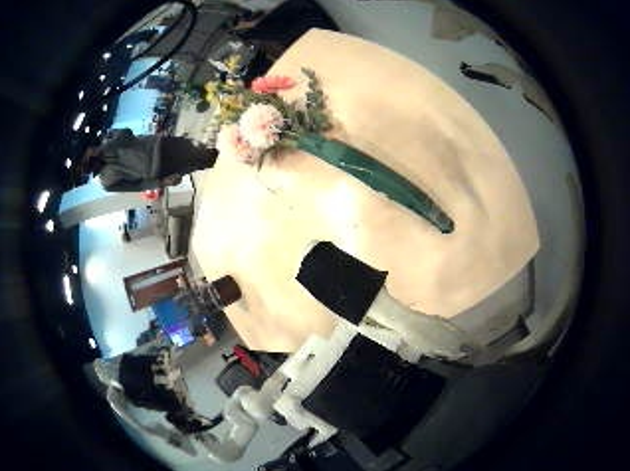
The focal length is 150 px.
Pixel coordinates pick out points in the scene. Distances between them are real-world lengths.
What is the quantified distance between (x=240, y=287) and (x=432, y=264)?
24.37 inches

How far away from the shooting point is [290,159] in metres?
0.306

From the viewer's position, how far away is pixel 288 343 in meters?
0.471

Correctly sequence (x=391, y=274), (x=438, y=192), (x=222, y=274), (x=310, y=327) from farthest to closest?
1. (x=222, y=274)
2. (x=310, y=327)
3. (x=391, y=274)
4. (x=438, y=192)

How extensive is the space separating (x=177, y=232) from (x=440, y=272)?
12.893 feet

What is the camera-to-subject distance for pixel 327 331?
1.188 ft

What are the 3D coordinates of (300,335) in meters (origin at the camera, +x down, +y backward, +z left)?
(0.322, -0.425, 0.046)

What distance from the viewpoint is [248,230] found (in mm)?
431

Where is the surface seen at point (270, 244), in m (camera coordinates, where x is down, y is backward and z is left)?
(0.025, -0.394, 0.121)

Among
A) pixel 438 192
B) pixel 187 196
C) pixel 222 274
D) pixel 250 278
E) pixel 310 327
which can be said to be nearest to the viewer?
pixel 438 192

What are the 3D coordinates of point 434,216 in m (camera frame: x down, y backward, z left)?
(-0.025, -0.171, -0.165)

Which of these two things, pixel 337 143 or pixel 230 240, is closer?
pixel 337 143

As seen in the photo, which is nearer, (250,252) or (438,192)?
(438,192)

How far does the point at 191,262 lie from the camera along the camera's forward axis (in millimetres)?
3137

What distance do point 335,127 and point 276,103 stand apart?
118 millimetres

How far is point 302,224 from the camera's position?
32.8cm

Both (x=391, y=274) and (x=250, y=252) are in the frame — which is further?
(x=250, y=252)

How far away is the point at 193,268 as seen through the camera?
3146mm

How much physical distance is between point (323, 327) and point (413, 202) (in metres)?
0.364

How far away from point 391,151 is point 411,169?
44 millimetres

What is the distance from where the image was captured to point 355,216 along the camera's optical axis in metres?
0.266

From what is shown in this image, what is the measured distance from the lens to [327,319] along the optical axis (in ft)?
1.156

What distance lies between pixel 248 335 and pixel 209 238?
1.736ft
